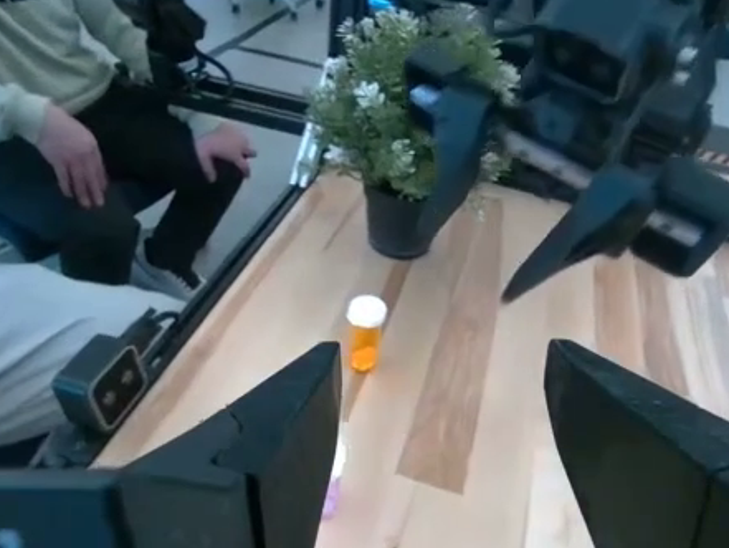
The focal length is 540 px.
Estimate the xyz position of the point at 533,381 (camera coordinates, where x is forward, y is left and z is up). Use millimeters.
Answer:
(426, -137, -87)

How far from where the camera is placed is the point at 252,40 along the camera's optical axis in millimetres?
3307

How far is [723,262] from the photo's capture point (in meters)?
0.572

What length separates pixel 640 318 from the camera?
0.492 metres

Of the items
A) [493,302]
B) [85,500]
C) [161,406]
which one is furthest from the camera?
[493,302]

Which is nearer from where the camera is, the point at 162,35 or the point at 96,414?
the point at 96,414

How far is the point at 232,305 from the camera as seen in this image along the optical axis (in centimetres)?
46.6

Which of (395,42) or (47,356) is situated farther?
(47,356)

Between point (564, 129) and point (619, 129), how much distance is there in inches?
1.01

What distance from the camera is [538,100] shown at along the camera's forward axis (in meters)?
0.270

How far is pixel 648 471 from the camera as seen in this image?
6.8 cm

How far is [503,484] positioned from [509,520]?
25mm

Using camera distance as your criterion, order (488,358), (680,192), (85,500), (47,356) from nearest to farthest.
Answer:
(85,500), (680,192), (488,358), (47,356)

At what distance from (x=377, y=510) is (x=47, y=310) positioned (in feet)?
1.736

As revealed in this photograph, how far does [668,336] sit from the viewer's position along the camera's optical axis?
47.6cm

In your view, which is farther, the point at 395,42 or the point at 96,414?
the point at 395,42

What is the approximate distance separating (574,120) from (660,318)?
31.6 cm

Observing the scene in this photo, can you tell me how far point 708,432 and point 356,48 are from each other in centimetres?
41.3

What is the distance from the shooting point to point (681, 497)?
0.062m

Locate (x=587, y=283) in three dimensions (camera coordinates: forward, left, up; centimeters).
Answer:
(52.4, -22.3, -1.0)

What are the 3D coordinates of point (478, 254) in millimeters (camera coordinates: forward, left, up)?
(547, -118, 20)

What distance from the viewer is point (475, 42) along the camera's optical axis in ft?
1.359

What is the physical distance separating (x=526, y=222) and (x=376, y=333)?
0.924 ft
